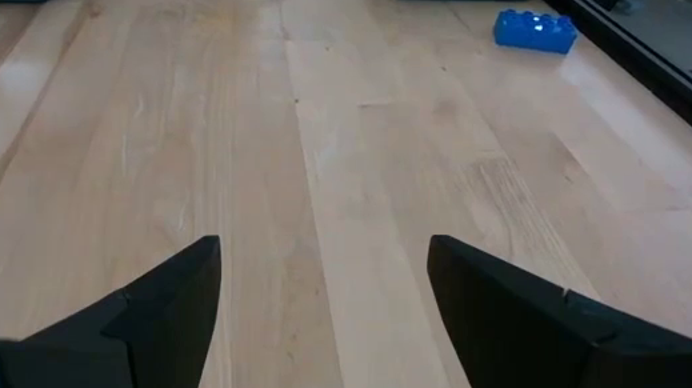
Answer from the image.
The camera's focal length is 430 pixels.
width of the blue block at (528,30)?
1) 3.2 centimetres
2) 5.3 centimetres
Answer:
1
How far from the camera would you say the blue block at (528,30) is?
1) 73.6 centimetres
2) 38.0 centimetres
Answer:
2
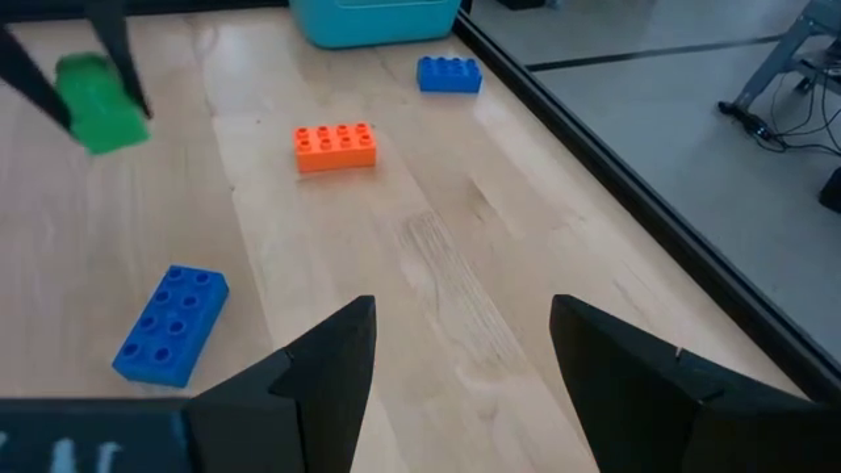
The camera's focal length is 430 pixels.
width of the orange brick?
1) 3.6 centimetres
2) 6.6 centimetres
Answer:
1
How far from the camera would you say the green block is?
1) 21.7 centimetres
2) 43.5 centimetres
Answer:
1
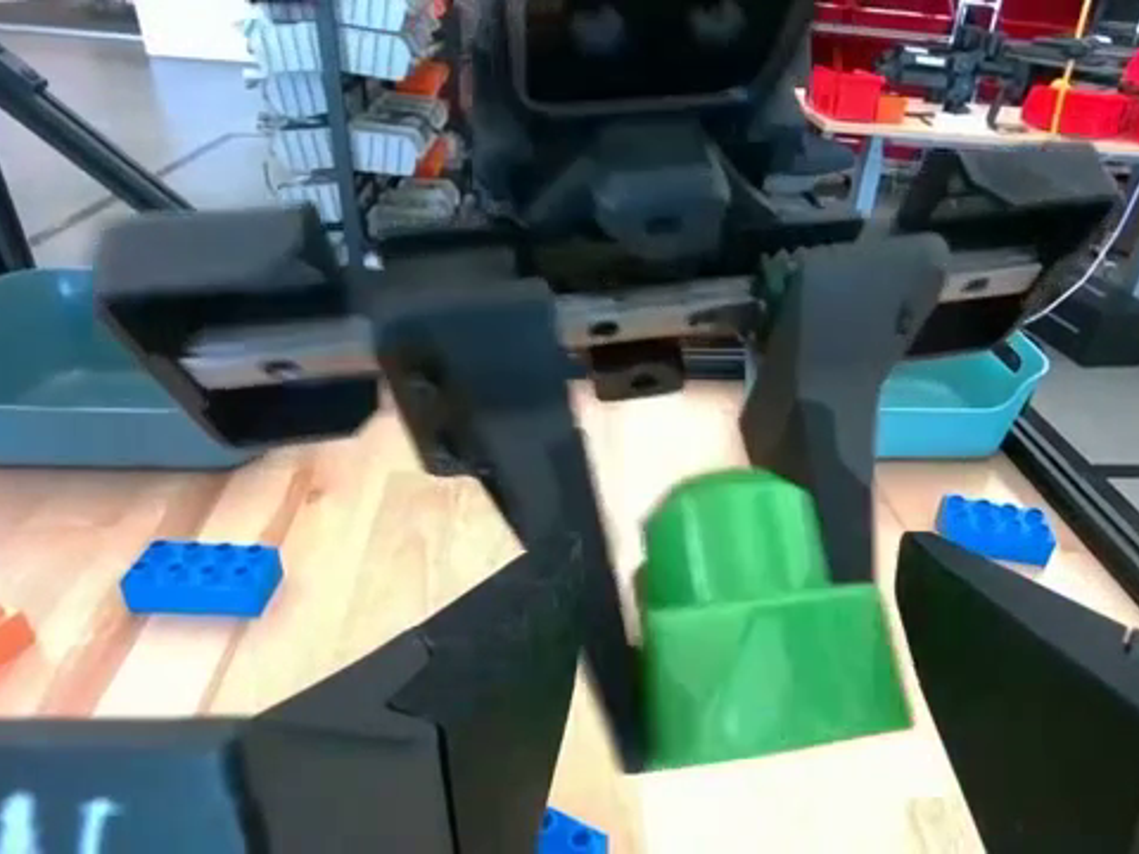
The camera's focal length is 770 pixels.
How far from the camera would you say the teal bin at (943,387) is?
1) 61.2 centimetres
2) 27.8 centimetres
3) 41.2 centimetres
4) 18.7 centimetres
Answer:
1
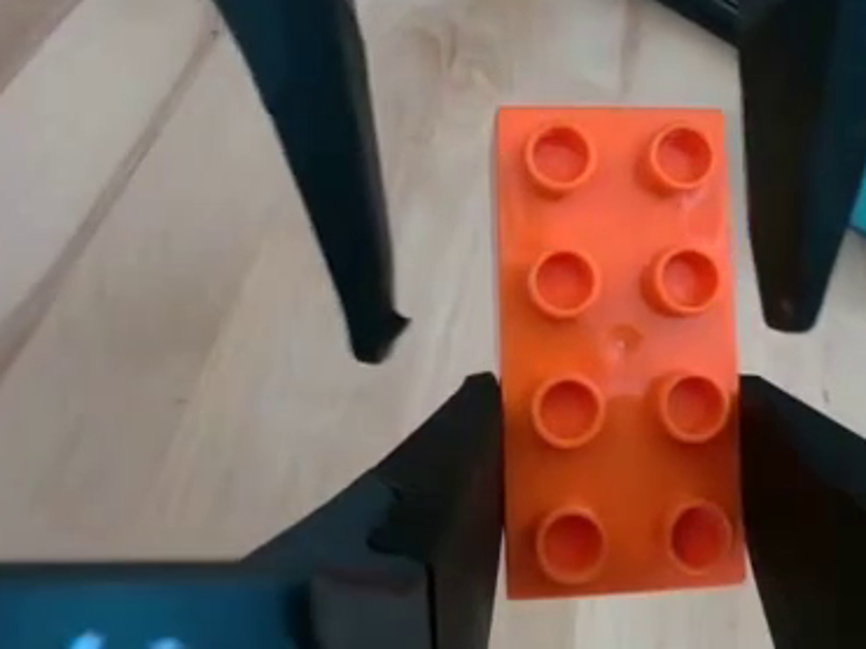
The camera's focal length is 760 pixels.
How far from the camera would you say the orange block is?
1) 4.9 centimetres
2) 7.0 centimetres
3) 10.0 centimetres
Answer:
3
